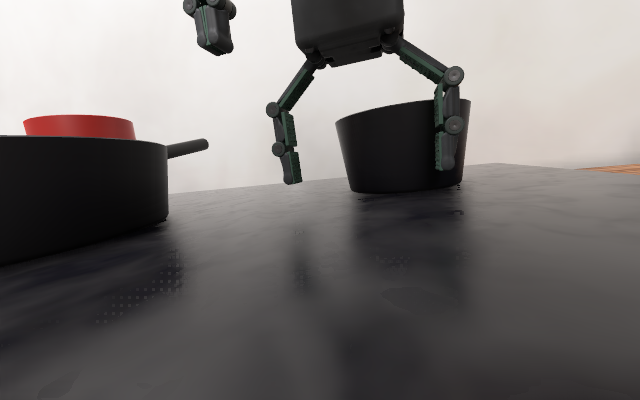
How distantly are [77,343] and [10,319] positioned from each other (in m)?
0.047

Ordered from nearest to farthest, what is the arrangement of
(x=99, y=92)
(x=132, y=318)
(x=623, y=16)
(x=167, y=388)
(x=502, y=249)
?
1. (x=167, y=388)
2. (x=132, y=318)
3. (x=502, y=249)
4. (x=623, y=16)
5. (x=99, y=92)

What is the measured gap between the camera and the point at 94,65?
0.979 meters

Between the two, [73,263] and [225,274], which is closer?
[225,274]

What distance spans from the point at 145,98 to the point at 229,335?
1.134m

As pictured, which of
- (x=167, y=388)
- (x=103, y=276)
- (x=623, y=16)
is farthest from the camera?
(x=623, y=16)

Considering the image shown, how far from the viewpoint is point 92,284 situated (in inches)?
4.74

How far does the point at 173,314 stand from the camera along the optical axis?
3.36 inches

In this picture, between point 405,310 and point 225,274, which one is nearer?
point 405,310

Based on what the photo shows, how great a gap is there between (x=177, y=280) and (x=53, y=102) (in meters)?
1.461

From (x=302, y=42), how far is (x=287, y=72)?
2.016ft

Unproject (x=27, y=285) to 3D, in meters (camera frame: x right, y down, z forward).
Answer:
(-0.144, 0.042, 0.129)

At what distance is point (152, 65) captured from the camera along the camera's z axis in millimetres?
912

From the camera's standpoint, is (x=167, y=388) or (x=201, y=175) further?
(x=201, y=175)

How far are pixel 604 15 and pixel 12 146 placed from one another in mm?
994

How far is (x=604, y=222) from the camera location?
0.124 metres

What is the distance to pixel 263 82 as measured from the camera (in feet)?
2.677

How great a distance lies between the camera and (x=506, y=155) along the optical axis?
0.675 metres

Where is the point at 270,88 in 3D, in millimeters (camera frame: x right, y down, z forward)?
(-153, -345, 813)

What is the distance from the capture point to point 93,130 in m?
0.464

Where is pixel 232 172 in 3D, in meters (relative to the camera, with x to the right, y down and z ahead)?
(-0.300, -0.094, 0.899)

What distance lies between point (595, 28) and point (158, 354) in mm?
942

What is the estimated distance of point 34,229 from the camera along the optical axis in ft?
0.568
